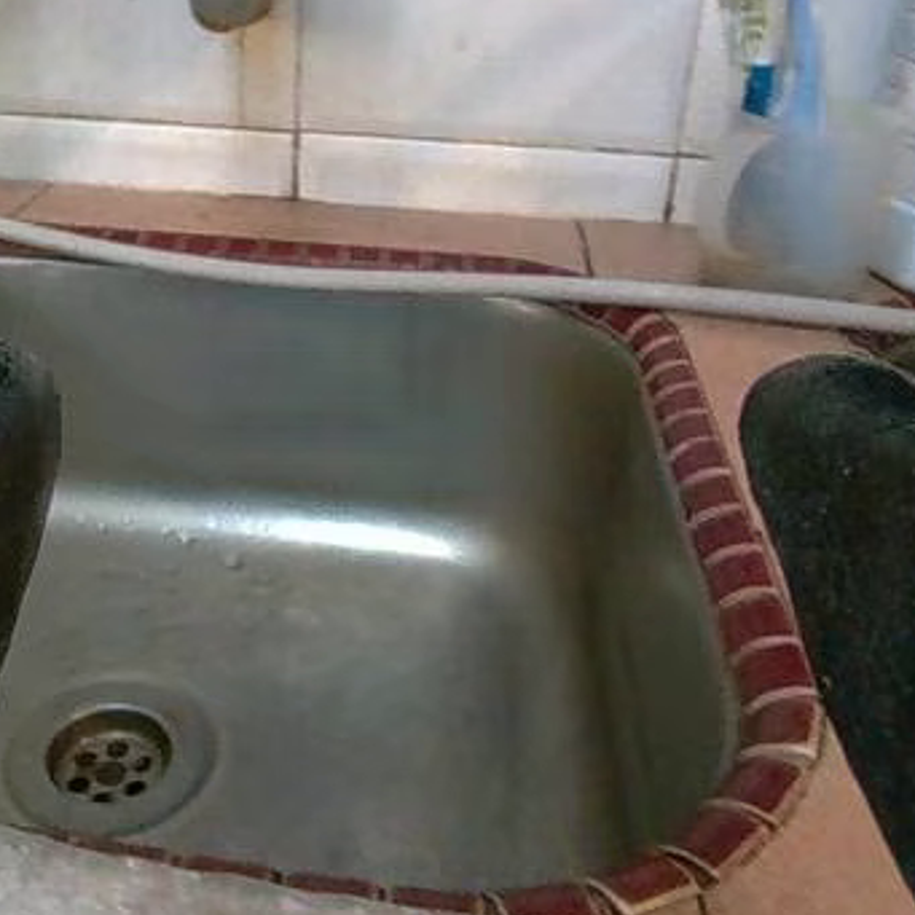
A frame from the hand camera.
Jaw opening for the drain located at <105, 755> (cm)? I'd put it at 5 cm.
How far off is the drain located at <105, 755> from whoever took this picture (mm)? The camera is 447 mm from the drain located at <105, 755>.
